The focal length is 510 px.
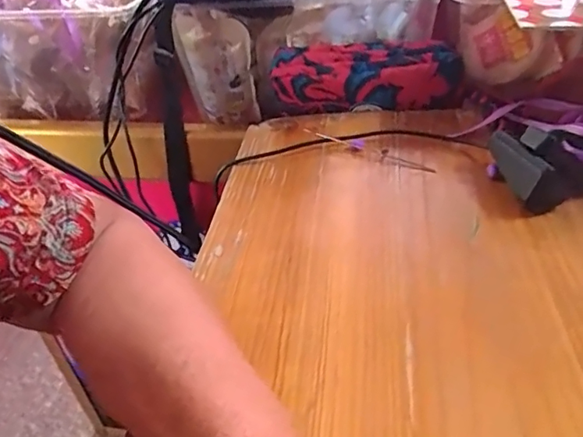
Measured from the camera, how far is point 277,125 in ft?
1.666

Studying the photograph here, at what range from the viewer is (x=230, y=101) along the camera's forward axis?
1.890ft

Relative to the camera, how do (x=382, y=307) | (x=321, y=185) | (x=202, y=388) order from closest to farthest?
(x=202, y=388)
(x=382, y=307)
(x=321, y=185)

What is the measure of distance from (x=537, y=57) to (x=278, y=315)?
1.323 ft

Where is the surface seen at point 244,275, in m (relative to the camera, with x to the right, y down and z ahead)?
(-0.031, 0.038, 0.337)

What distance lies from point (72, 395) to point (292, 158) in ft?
3.073

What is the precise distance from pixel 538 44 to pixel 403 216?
0.247 m

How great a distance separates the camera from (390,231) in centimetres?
36.3

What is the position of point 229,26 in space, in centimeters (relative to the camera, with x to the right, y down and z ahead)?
(-6.6, -20.5, 54.8)

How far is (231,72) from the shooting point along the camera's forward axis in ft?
1.873

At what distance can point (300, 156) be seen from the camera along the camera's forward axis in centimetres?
44.9

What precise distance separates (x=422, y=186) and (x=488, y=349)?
0.517 ft

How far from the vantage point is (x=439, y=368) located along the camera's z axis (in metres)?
0.273

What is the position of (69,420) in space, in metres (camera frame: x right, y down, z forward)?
(-0.476, 0.432, 1.106)

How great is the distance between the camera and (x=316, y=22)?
1.820 ft

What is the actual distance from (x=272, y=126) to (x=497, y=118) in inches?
8.38

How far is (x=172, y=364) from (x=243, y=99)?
415 mm

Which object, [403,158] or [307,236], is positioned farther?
[403,158]

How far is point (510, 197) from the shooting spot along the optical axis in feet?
1.240

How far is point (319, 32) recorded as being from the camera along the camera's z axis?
0.537 meters

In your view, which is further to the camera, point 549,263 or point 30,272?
point 549,263

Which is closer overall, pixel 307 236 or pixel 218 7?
pixel 307 236

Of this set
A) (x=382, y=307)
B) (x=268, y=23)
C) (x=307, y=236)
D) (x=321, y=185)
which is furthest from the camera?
(x=268, y=23)
